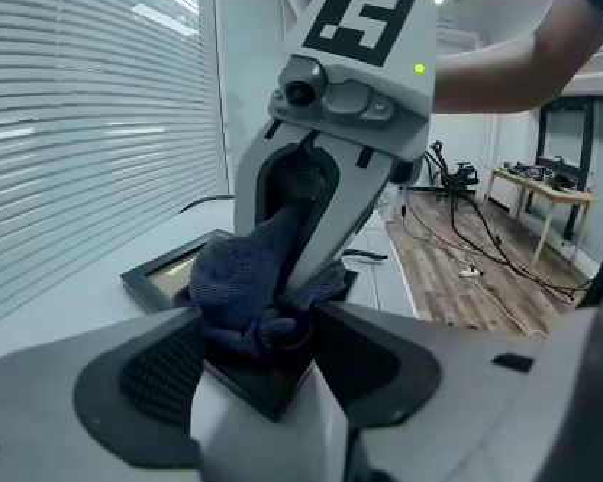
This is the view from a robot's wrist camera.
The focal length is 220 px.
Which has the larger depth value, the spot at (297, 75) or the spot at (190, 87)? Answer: the spot at (190, 87)
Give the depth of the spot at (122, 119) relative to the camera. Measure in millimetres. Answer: 295 millimetres
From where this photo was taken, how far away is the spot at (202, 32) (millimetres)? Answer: 431 millimetres
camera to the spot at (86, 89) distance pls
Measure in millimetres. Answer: 199 millimetres
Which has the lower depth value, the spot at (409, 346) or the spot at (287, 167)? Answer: the spot at (409, 346)
